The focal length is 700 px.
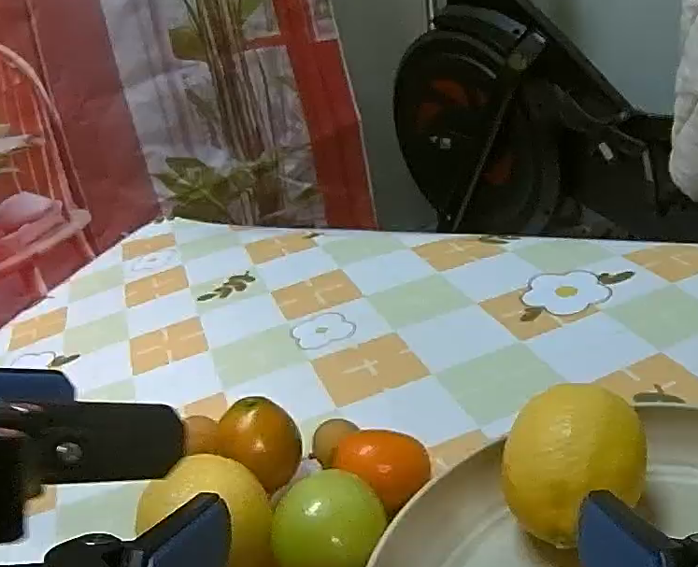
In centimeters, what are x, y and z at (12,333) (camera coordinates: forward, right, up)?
(55.6, -29.3, -3.9)

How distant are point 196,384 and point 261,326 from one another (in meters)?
0.067

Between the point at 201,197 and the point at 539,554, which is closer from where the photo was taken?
the point at 539,554

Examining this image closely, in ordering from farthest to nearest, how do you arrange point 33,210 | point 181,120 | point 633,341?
1. point 181,120
2. point 33,210
3. point 633,341

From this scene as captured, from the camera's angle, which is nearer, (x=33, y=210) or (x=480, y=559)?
(x=480, y=559)

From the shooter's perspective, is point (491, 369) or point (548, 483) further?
point (491, 369)

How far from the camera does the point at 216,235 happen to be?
2.108 ft

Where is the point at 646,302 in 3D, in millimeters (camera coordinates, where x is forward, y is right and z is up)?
(389, 176, -9)

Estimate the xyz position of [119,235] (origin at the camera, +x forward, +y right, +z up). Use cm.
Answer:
(104.8, -35.8, 7.7)

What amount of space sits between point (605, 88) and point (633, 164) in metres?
0.136

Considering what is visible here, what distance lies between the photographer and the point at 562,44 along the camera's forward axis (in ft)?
3.598

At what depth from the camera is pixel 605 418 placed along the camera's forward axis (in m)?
0.233

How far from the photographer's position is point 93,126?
38.50 inches

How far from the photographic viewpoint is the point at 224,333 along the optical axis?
46.9 centimetres

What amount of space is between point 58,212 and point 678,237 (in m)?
0.960

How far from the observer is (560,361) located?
1.175 feet

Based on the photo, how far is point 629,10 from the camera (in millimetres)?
1233

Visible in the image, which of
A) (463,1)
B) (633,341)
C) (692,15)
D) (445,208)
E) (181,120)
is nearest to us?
(633,341)

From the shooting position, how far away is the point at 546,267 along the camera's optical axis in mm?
453

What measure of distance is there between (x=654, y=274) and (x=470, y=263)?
12.8cm

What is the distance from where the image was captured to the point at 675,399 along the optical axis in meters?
0.309

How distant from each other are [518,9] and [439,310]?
0.892m

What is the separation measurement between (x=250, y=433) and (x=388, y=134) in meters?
1.392
